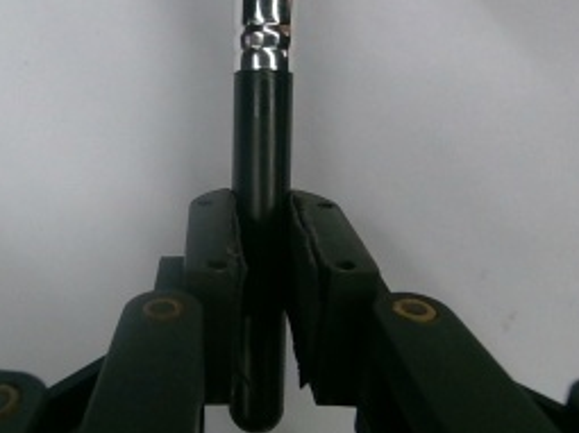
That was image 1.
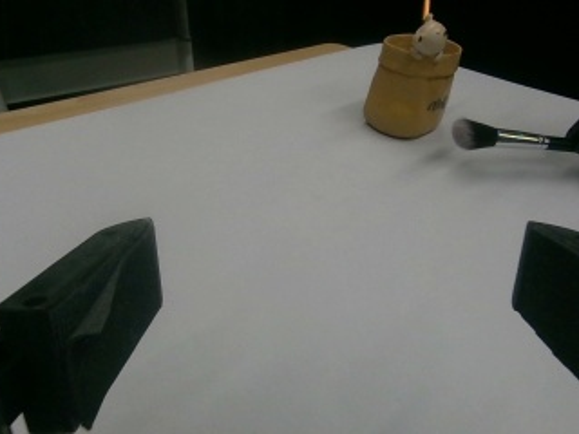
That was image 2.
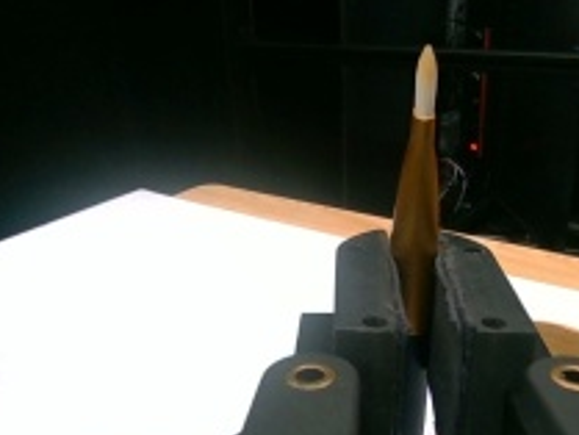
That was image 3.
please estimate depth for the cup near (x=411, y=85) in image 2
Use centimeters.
34.3 centimeters
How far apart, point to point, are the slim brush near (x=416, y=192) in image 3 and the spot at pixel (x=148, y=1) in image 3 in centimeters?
152.6 centimeters
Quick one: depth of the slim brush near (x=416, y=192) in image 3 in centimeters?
9.4 centimeters
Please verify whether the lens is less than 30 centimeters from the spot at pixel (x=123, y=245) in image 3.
Nope
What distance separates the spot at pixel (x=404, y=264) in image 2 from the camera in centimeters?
24.1 centimeters
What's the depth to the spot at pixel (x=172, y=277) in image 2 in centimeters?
22.3 centimeters
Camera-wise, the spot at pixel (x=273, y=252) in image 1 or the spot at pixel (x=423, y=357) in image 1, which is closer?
The spot at pixel (x=423, y=357) in image 1
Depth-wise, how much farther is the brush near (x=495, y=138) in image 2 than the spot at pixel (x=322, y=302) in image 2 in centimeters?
10.0 centimeters
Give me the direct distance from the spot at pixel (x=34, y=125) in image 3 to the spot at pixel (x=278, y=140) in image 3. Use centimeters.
62.5 centimeters
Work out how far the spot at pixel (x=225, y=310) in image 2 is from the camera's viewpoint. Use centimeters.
20.6 centimeters
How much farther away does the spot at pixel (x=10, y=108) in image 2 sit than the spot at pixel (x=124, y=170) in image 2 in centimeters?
113.0 centimeters
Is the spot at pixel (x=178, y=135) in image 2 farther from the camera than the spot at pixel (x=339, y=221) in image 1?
Yep
